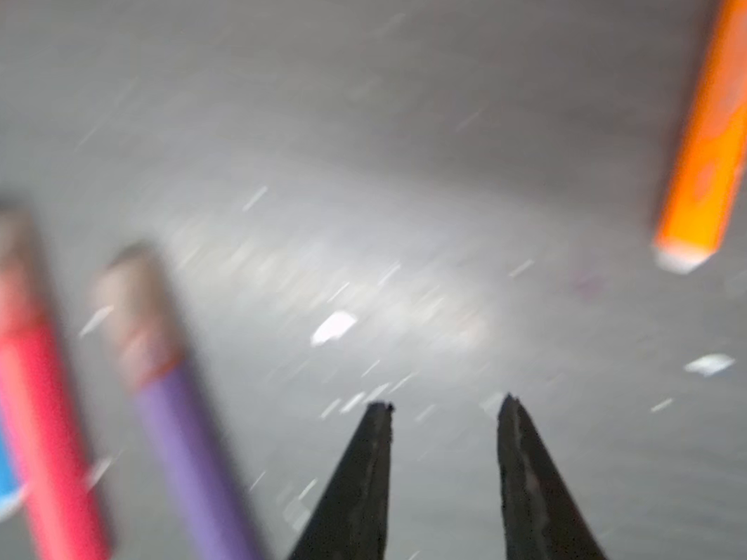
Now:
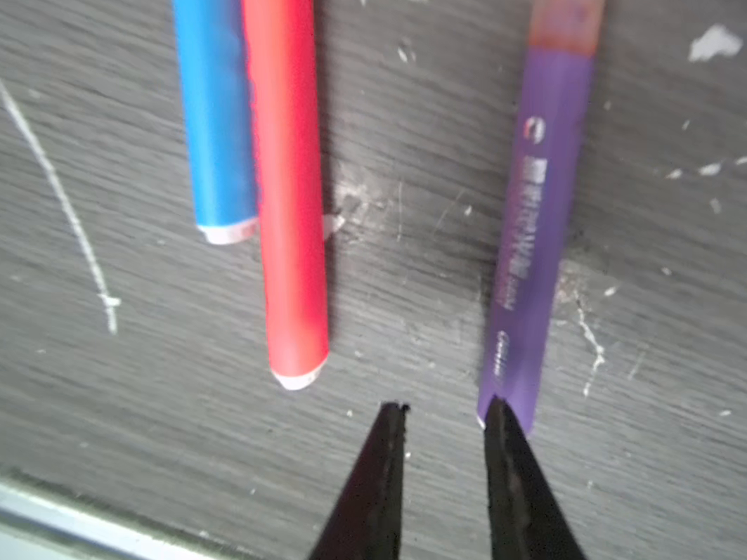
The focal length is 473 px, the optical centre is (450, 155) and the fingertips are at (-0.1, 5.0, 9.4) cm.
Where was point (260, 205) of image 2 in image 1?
[26, 476]
